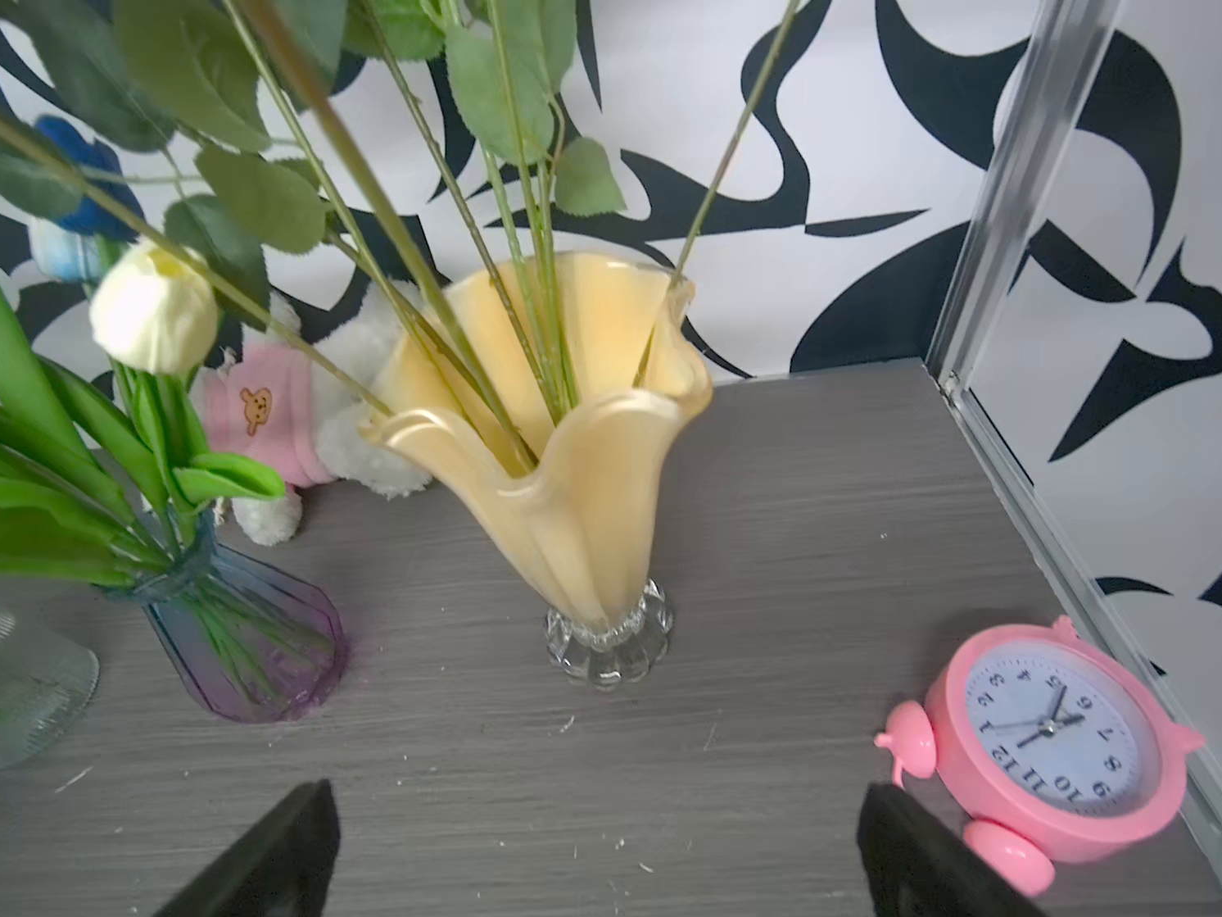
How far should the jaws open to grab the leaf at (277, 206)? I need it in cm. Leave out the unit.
2.3
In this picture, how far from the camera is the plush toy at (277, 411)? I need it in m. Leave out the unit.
0.479
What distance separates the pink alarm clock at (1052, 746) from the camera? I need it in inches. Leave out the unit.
11.2
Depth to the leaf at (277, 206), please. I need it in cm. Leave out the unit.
18.8
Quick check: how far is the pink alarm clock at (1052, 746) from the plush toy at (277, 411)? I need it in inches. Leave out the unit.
23.2
